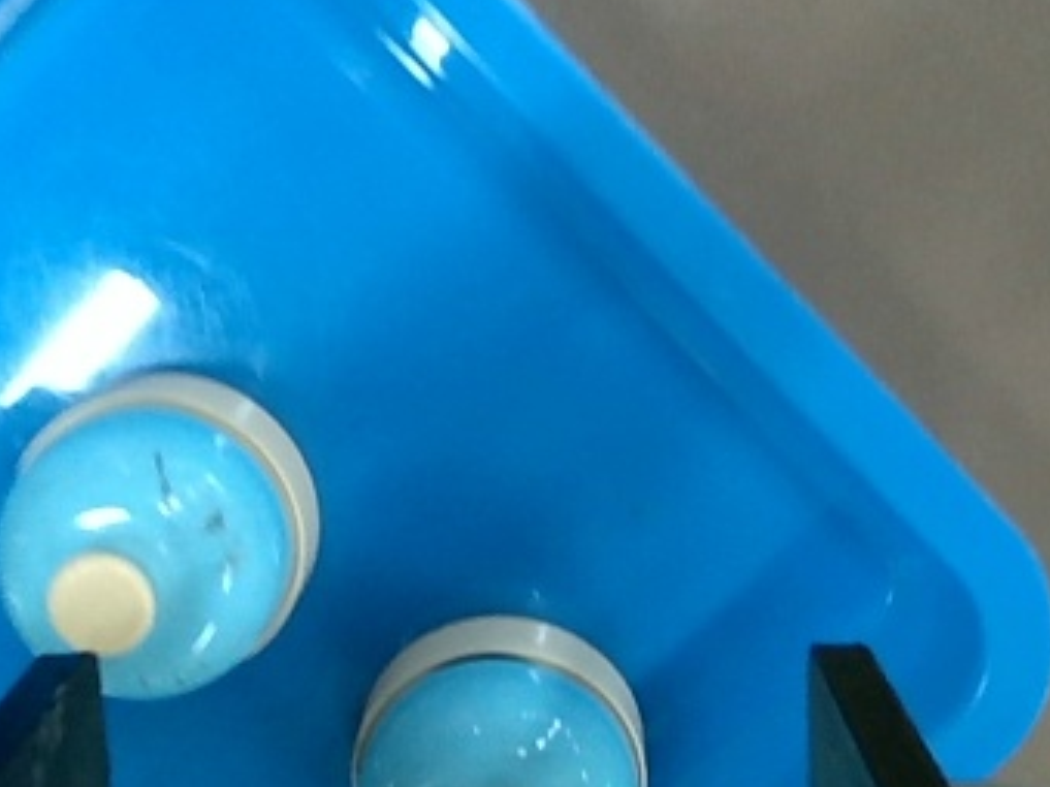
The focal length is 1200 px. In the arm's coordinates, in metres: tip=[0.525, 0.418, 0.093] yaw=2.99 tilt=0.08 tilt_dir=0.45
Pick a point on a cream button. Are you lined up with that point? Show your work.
Cream button: at (103, 599)
Spot straight below the gripper: (507, 437)
Offset right in the image ≈ -0.072 m
Offset up in the image ≈ -0.017 m
Image right, in the arm's axes = (cos(yaw), sin(yaw)) = (cos(2.99), sin(2.99)) = (-0.989, 0.151)
Image up, in the arm's axes = (-sin(yaw), cos(yaw)) = (-0.151, -0.989)
Move = offset right × image right + offset up × image up = -0.072 × (-0.989, 0.151) + (-0.017) × (-0.151, -0.989) = (0.074, 0.006) m
New position = tip + move = (0.525, 0.418) + (0.074, 0.006) = (0.599, 0.424) m
Length of the move = √(0.074² + 0.006²) = 0.074 m
Lined up (within 0.02 m)? 0.074 ≥ 0.02, so no
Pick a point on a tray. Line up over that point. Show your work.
Tray: at (159, 91)
Spot straight below the gripper: (507, 437)
Offset right in the image ≈ -0.071 m
Offset up in the image ≈ 0.075 m
Image right, in the arm's axes = (cos(yaw), sin(yaw)) = (cos(2.99), sin(2.99)) = (-0.989, 0.151)
Image up, in the arm's axes = (-sin(yaw), cos(yaw)) = (-0.151, -0.989)
Move = offset right × image right + offset up × image up = -0.071 × (-0.989, 0.151) + 0.075 × (-0.151, -0.989) = (0.059, -0.085) m
New position = tip + move = (0.525, 0.418) + (0.059, -0.085) = (0.584, 0.333) m
Length of the move = √(0.059² + (-0.085)²) = 0.103 m
Already lined up (within 0.02 m)? 0.103 ≥ 0.02, so no
